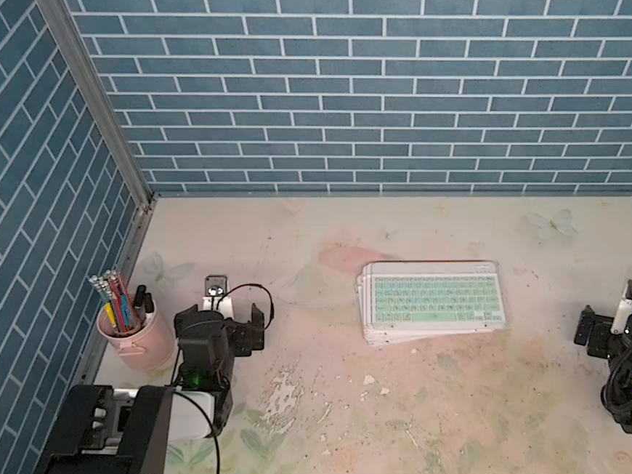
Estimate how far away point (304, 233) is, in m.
1.165
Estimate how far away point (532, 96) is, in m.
1.074
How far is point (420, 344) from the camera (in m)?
0.993
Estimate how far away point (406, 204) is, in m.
1.227
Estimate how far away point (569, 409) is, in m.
0.922
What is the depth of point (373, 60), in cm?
100.7
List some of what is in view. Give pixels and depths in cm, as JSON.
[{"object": "white key keyboard", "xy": [374, 337], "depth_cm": 98.6}]
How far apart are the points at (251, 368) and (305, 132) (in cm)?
50.0
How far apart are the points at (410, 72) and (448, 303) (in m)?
0.448
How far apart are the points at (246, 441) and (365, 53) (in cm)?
71.6
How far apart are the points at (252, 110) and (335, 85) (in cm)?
18.4
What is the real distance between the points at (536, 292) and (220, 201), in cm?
73.0
